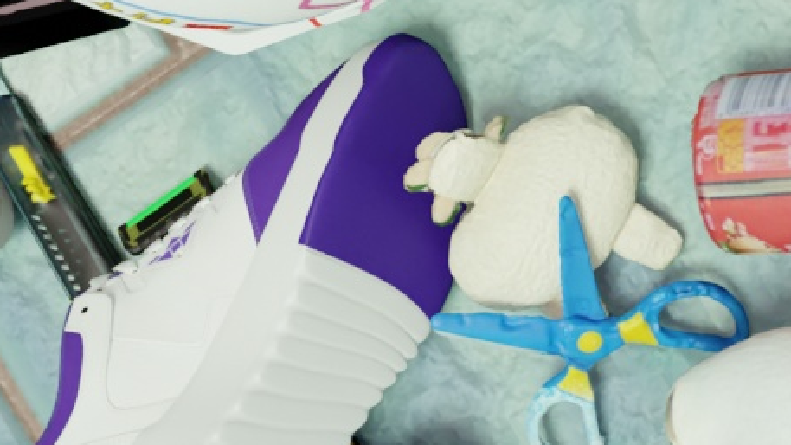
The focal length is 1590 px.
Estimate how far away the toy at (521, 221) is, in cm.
60.6
